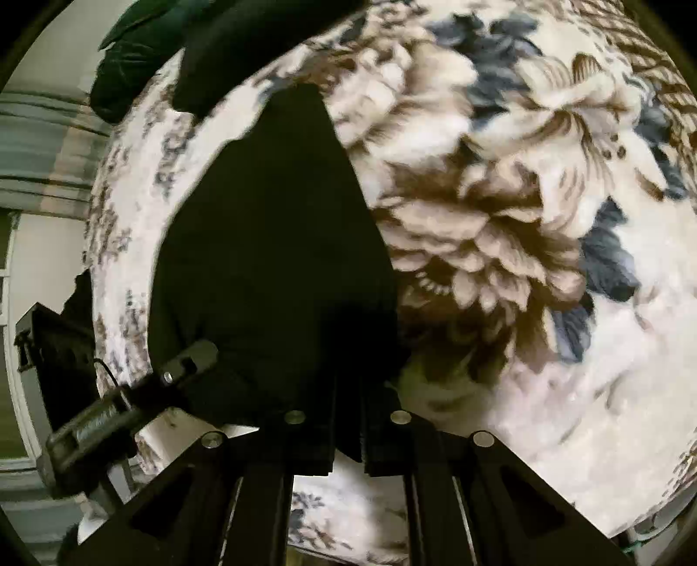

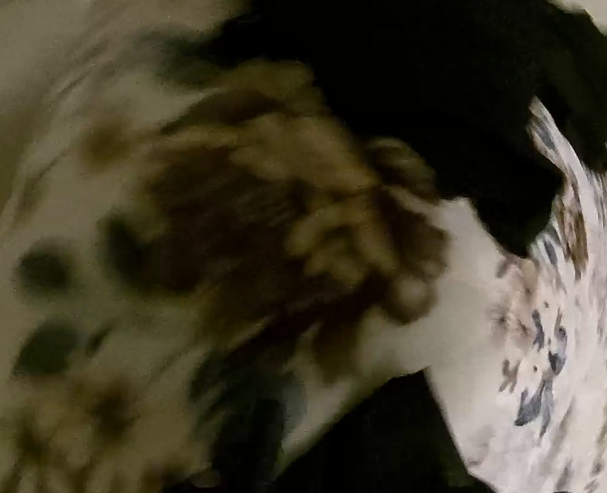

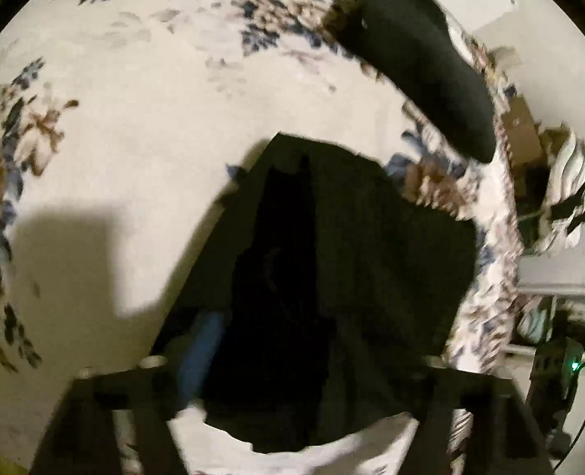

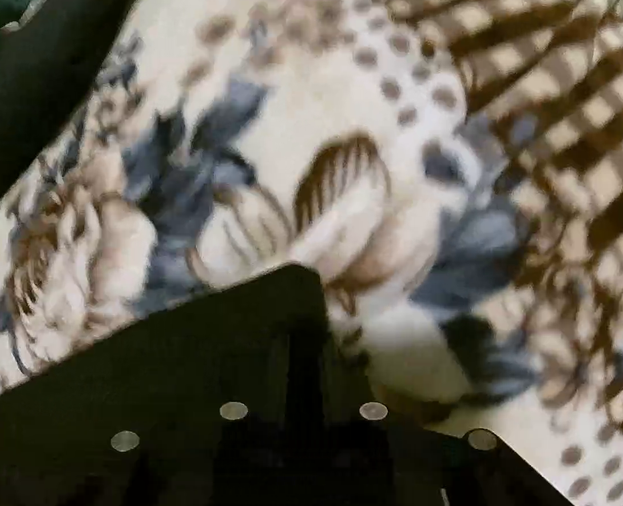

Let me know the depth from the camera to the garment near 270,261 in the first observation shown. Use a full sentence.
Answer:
The garment near 270,261 in the first observation shown has a depth from the camera of 19.7 cm.
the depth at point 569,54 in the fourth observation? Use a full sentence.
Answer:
Point 569,54 in the fourth observation has a depth from the camera of 11.8 cm.
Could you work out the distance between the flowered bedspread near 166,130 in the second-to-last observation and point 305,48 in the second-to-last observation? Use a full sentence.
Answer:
Going straight from the flowered bedspread near 166,130 in the second-to-last observation to point 305,48 in the second-to-last observation covers 16.9 cm.
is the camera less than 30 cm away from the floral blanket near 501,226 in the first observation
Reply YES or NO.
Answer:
YES
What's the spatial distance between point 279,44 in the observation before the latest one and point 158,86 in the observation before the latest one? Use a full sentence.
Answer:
A straight line from point 279,44 in the observation before the latest one to point 158,86 in the observation before the latest one would be 12.7 cm long.
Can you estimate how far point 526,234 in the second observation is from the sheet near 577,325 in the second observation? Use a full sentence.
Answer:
The sheet near 577,325 in the second observation and point 526,234 in the second observation are 16.7 cm apart.
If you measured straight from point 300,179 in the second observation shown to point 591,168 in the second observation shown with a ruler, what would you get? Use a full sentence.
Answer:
The estimated distance from point 591,168 in the second observation shown to point 300,179 in the second observation shown is 50.3 cm.
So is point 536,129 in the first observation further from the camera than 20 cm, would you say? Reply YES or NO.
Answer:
NO
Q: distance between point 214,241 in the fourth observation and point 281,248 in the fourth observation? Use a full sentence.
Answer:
A straight line from point 214,241 in the fourth observation to point 281,248 in the fourth observation would be 3.7 cm long.
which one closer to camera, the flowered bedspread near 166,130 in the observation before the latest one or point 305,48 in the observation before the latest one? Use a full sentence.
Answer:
Of the flowered bedspread near 166,130 in the observation before the latest one and point 305,48 in the observation before the latest one, the lower depth value goes to the flowered bedspread near 166,130 in the observation before the latest one.
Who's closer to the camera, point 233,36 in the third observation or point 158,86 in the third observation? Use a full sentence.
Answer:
Between point 233,36 in the third observation and point 158,86 in the third observation, the lens is nearest to point 158,86 in the third observation.
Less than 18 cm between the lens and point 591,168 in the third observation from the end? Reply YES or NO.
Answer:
NO
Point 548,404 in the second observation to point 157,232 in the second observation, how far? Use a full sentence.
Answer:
In the real scene, point 548,404 in the second observation and point 157,232 in the second observation are separated by 27.8 cm, point to point.
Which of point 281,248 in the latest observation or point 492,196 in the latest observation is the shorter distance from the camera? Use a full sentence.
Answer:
Looking at point 281,248 in the latest observation and point 492,196 in the latest observation, the camera sits closer to point 492,196 in the latest observation.
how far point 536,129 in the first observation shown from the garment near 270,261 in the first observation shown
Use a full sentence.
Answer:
The distance from point 536,129 in the first observation shown to the garment near 270,261 in the first observation shown is 21.2 cm.
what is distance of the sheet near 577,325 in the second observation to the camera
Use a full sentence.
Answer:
The z-distance from the camera to the sheet near 577,325 in the second observation is 27.0 cm.
